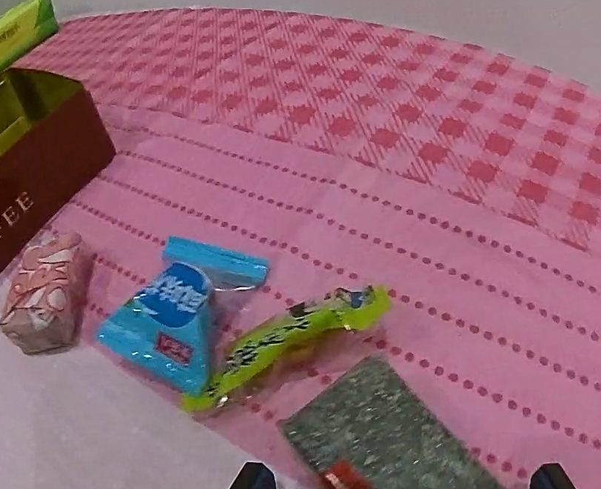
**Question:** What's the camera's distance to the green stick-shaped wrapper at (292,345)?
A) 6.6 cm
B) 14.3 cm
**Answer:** B

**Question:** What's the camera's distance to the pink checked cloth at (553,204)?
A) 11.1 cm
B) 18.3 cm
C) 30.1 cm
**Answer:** B

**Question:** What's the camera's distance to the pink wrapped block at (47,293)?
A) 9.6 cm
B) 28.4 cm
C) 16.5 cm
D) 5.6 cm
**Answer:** C

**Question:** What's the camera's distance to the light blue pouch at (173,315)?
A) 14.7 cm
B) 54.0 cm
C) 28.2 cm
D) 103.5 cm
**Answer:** A

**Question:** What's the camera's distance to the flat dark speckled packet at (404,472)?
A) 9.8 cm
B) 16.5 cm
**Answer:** A

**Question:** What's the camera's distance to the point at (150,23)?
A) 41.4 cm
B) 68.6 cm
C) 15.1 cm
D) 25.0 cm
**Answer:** A

